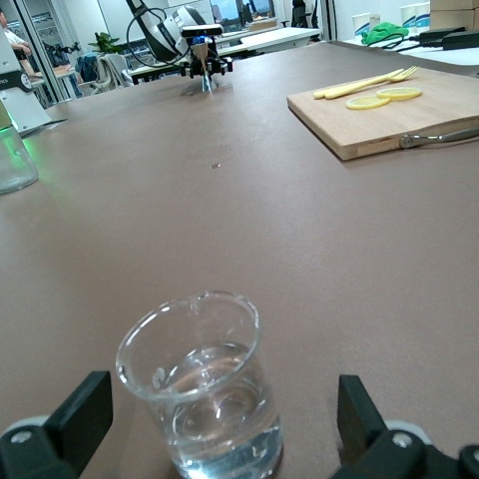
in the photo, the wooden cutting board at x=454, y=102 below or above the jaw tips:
Above
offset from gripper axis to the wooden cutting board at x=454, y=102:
Right 25 centimeters, then up 19 centimeters
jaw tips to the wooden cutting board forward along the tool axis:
30 centimeters
